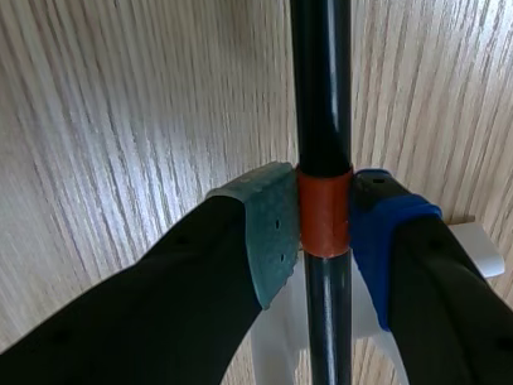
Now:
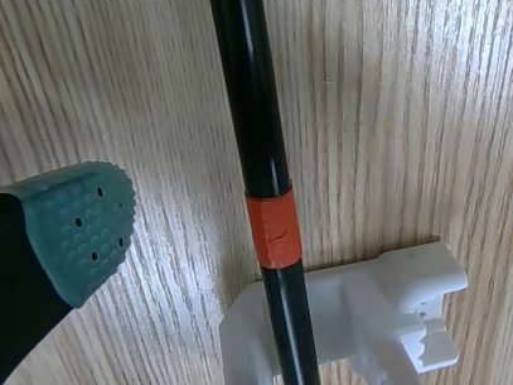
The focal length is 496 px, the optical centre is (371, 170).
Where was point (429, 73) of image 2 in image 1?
[493, 48]
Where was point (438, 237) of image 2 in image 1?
[473, 217]
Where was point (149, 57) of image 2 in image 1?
[197, 10]
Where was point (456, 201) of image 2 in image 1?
[498, 182]
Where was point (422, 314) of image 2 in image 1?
hidden
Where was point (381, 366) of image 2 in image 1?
hidden
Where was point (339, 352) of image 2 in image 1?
[367, 329]
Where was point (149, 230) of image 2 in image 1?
[180, 195]
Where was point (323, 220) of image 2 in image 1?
hidden
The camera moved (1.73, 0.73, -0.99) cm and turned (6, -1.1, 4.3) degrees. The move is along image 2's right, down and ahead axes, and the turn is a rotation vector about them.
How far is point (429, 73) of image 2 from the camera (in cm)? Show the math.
Same point in image 1: (493, 48)
Lens distortion: small
Without the rotation = (493, 48) rotated by (-6, 1.1, -4.3) degrees = (493, 92)
Shift in x = 493 − 429 = 64 px
Pixels from centre = 493 − 371 = 122 px
Depth = (focal length × move right − pixels from centre × move ahead) / shift = (496 × 1.73 − 122 × (-0.99)) / 64 = (858.08 − (-120.78)) / 64 = 978.86 / 64 = 15.3 cm
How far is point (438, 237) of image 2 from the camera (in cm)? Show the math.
Same point in image 1: (473, 217)
Lens distortion: small
Without the rotation = (473, 217) rotated by (-6, 1.1, -4.3) degrees = (490, 262)
Shift in x = 490 − 438 = 52 px
Pixels from centre = 490 − 371 = 119 px
Depth = (focal length × move right − pixels from centre × move ahead) / shift = (496 × 1.73 − 119 × (-0.99)) / 52 = (858.08 − (-117.81)) / 52 = 975.89 / 52 = 18.8 cm
